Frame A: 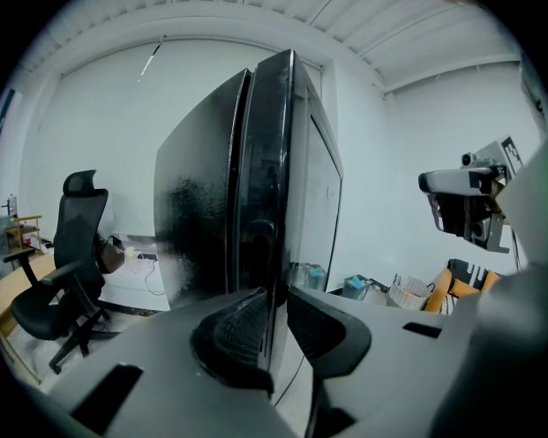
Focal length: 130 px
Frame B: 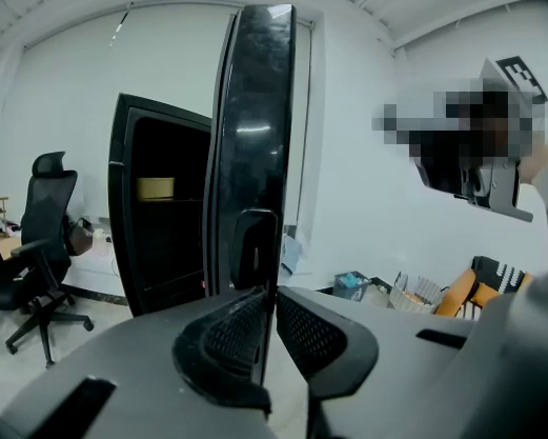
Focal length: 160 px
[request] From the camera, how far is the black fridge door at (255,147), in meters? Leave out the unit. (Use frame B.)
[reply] 0.090
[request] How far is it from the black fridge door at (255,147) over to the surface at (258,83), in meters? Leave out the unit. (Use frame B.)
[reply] 0.043
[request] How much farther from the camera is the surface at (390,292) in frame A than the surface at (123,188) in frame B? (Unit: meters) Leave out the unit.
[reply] 0.625
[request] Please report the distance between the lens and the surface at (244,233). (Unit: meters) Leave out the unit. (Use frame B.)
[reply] 0.099
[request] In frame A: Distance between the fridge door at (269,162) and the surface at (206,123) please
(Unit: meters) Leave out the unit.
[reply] 0.091
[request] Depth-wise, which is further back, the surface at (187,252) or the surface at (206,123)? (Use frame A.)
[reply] surface at (187,252)
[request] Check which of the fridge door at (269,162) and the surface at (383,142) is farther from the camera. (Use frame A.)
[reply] surface at (383,142)
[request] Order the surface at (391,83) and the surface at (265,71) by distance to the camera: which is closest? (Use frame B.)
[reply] surface at (265,71)
